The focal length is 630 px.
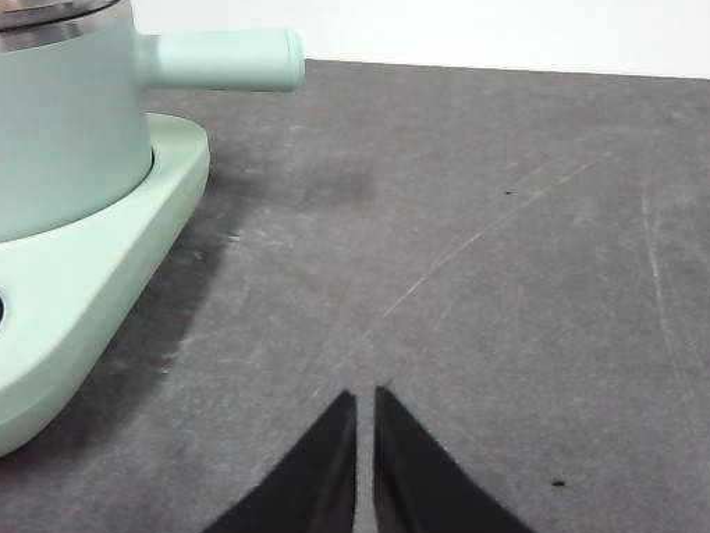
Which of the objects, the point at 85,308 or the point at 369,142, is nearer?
the point at 85,308

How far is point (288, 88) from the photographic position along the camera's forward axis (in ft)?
1.095

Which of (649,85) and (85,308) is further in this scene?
(649,85)

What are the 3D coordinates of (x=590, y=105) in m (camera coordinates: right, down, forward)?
(0.226, -0.155, 0.600)

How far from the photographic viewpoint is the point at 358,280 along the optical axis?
13.94 inches

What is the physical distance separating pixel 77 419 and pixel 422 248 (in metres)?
0.211

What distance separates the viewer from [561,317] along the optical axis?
331mm

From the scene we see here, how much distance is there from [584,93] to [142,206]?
484 mm

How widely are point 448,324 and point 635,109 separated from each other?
1.289 ft

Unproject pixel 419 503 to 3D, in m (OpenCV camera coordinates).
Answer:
(0.008, 0.030, 0.081)

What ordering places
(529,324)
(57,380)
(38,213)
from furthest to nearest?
(529,324)
(38,213)
(57,380)

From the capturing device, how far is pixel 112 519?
22.9cm

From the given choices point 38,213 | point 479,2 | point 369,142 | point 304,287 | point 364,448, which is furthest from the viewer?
point 479,2

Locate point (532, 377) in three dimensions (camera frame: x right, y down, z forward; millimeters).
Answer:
(83, 52, 294)

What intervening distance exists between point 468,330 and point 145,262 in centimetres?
16.1

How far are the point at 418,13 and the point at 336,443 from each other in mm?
641

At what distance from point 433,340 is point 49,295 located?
0.174 meters

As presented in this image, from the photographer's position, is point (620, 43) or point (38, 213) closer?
point (38, 213)

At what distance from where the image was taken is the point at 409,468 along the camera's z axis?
90mm

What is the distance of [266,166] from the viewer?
47.2 centimetres

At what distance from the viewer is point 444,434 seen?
265mm

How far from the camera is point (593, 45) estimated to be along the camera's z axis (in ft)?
2.172

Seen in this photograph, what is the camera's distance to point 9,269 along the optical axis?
10.23 inches
